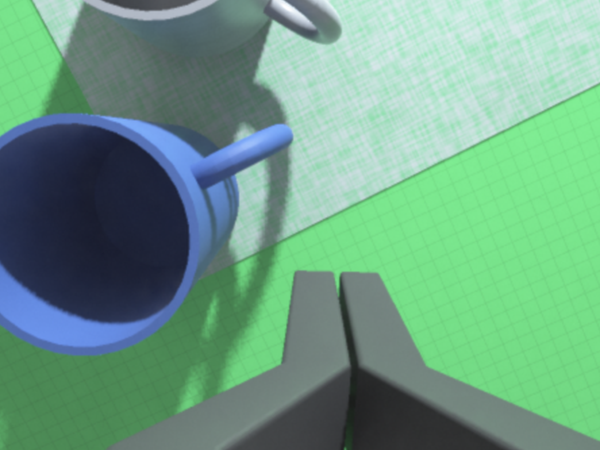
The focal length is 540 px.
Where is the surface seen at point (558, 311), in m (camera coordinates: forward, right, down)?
(0.294, 0.139, 0.046)

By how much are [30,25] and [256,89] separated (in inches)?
4.68

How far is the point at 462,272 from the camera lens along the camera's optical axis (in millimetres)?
291

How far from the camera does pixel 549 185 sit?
0.284 m

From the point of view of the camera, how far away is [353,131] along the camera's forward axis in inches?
10.95

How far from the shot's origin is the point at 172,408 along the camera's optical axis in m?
0.303

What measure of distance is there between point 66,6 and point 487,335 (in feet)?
0.913

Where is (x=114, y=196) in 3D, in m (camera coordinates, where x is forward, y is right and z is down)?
(0.279, -0.096, -0.015)

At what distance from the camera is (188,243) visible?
28.3 centimetres

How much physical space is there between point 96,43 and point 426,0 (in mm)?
167

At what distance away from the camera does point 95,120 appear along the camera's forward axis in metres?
0.164

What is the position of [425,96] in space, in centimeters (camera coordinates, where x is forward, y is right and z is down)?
(27.5, 6.4, -6.5)

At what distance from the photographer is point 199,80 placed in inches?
10.78

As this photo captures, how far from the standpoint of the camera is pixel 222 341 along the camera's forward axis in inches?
11.68

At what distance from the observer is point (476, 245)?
0.288 metres
